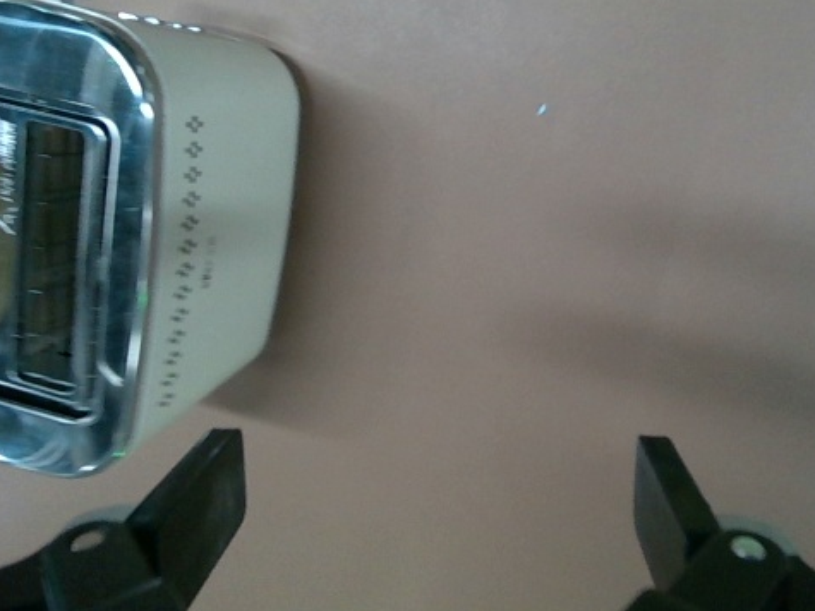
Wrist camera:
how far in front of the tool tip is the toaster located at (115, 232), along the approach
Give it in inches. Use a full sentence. To be level with the toaster located at (115, 232), the gripper must still advance 6.4 in.
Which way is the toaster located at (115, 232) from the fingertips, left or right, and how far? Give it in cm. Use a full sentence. Compared with the fingertips, the toaster located at (115, 232) sits off to the side by 16.9 cm to the left.
